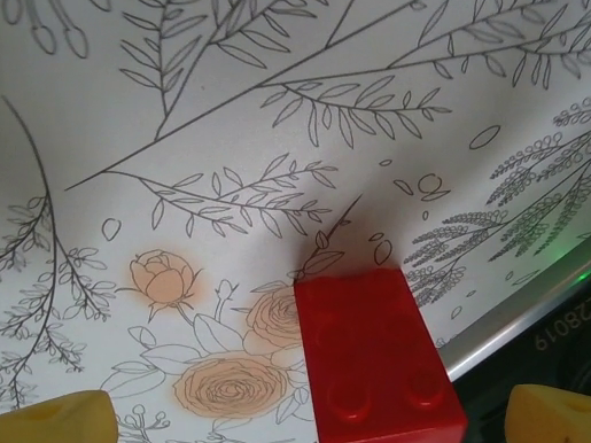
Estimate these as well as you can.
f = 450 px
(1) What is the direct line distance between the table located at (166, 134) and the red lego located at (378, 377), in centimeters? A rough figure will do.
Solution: That's roughly 7 centimeters.
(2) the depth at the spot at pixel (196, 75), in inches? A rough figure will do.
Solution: The camera is 4 inches from the spot at pixel (196, 75).
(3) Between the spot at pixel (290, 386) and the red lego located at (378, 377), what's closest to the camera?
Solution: The red lego located at (378, 377), it seems.
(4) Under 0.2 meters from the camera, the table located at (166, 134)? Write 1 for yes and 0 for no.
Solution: 1
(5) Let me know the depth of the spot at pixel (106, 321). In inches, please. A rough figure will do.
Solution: It's roughly 5 inches from the lens.
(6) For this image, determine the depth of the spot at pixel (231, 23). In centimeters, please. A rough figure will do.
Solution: 8 centimeters from the camera.
